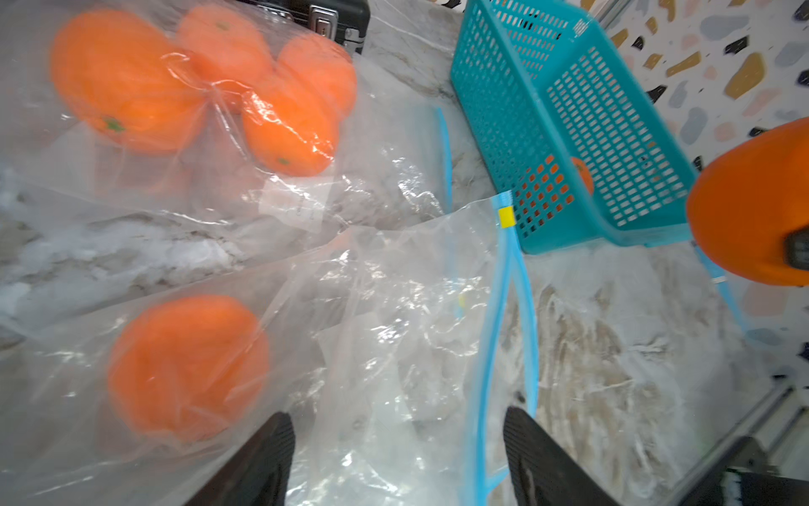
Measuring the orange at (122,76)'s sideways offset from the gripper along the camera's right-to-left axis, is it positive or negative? positive
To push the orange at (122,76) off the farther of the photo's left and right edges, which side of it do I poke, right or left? left
